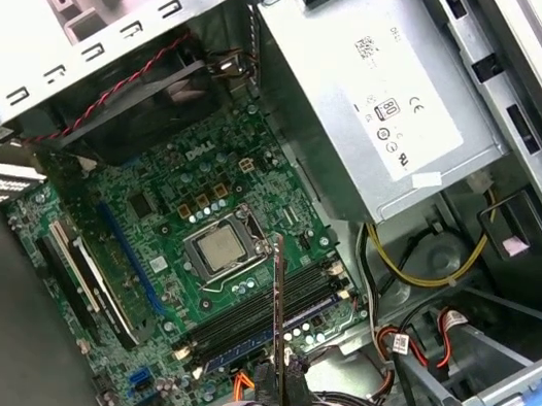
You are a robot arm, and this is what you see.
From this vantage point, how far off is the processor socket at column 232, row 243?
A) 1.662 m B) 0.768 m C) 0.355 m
C

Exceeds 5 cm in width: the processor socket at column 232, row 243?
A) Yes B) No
A

